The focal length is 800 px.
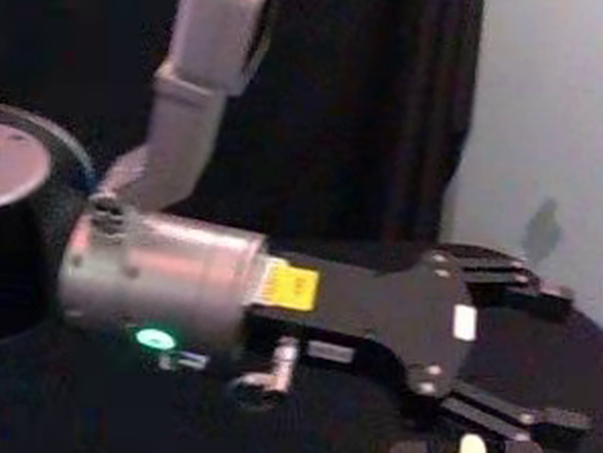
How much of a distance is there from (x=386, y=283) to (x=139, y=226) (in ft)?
0.356

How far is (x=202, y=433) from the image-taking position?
0.497 m

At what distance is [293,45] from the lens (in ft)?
3.097

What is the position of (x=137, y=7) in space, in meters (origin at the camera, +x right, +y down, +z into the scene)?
(-0.173, -0.235, 0.888)

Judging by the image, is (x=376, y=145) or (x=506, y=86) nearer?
(x=506, y=86)

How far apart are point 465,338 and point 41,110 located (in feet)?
2.227

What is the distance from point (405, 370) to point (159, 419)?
0.233 m

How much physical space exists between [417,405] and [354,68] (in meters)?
0.704

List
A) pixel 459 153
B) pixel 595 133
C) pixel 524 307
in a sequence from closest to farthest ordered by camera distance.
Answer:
pixel 524 307, pixel 595 133, pixel 459 153

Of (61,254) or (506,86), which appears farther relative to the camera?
(506,86)

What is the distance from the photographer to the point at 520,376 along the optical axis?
1.953 feet

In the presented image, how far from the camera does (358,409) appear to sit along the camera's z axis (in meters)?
0.533

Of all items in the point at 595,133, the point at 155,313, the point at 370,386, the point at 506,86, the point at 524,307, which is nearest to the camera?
the point at 155,313

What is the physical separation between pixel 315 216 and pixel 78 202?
0.668m

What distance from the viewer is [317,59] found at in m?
0.957

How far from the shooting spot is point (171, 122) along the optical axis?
0.294m

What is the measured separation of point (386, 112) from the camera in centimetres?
99.3

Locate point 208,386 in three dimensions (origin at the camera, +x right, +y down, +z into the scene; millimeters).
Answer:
(-60, 106, 548)

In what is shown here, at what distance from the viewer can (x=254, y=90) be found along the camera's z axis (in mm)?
949

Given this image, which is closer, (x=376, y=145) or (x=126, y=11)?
(x=126, y=11)

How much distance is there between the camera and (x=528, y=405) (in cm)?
55.8

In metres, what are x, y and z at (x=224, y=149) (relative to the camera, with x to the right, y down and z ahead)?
(-0.088, -0.091, 0.962)

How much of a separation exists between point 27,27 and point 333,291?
63.7 centimetres
